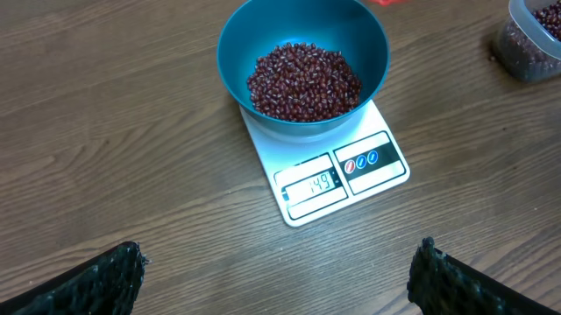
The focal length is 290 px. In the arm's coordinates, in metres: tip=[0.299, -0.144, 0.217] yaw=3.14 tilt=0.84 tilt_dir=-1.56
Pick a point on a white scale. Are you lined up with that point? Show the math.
White scale: at (330, 169)
Spot straight below the gripper: (284, 268)
Error right in the picture ≈ 0.052 m
Error up in the picture ≈ 0.104 m
Picture right, in the arm's axes = (cos(yaw), sin(yaw)) = (cos(3.14), sin(3.14)) = (-1.000, 0.002)
Picture up, in the arm's axes = (-sin(yaw), cos(yaw)) = (-0.002, -1.000)
Move = error right * picture right + error up * picture up = 0.052 * (-1.000, 0.002) + 0.104 * (-0.002, -1.000) = (-0.052, -0.104) m
New position = tip + move = (0.299, -0.144) + (-0.052, -0.104) = (0.247, -0.248) m
Length of the move = sqrt((-0.052)^2 + (-0.104)^2) = 0.116 m
Lined up (within 0.02 m)? 0.116 >= 0.02, so no
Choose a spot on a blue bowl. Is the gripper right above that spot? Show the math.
Blue bowl: at (337, 24)
Spot straight below the gripper: (284, 268)
Error right in the picture ≈ 0.063 m
Error up in the picture ≈ 0.260 m
Picture right, in the arm's axes = (cos(yaw), sin(yaw)) = (cos(3.14), sin(3.14)) = (-1.000, 0.002)
Picture up, in the arm's axes = (-sin(yaw), cos(yaw)) = (-0.002, -1.000)
Move = error right * picture right + error up * picture up = 0.063 * (-1.000, 0.002) + 0.260 * (-0.002, -1.000) = (-0.064, -0.260) m
New position = tip + move = (0.299, -0.144) + (-0.064, -0.260) = (0.235, -0.404) m
Length of the move = sqrt((-0.064)^2 + (-0.260)^2) = 0.268 m
Lined up (within 0.02 m)? 0.268 >= 0.02, so no
